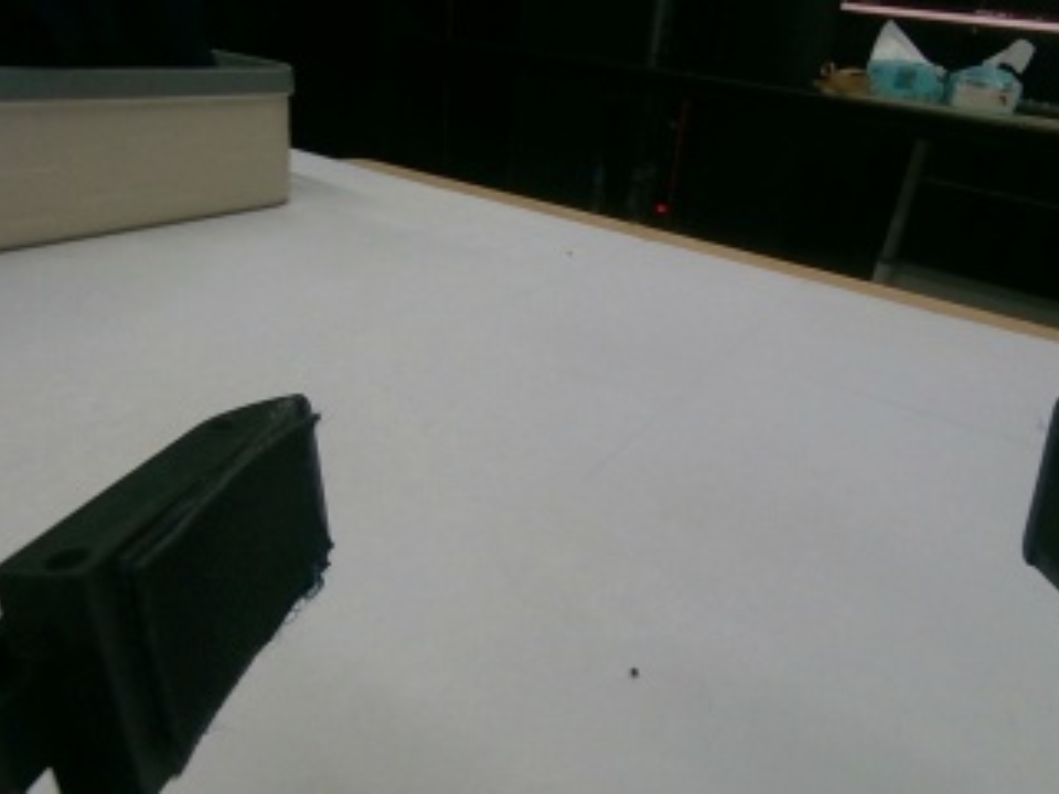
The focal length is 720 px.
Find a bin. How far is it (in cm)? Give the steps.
Position in the image: (97, 150)
Endpoints: (104, 67), (104, 233)
Span in the image = 233 - 67 = 166 px
True span ≈ 8.8 cm
Depth = focal length · true span / span in the image = 720 · 8.8 / 166 = 38.2 cm
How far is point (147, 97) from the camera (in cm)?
39.5
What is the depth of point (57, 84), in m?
0.357
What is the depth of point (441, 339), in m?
0.332
